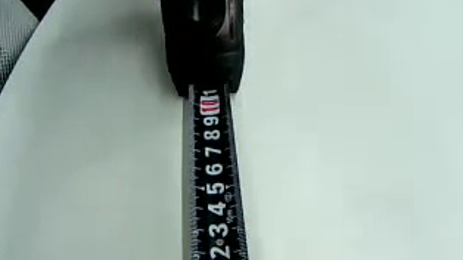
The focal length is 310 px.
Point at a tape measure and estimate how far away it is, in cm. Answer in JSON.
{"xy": [217, 216], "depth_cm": 12.8}
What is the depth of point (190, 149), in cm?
15.2
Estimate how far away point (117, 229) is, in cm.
14.1
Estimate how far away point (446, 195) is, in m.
0.137
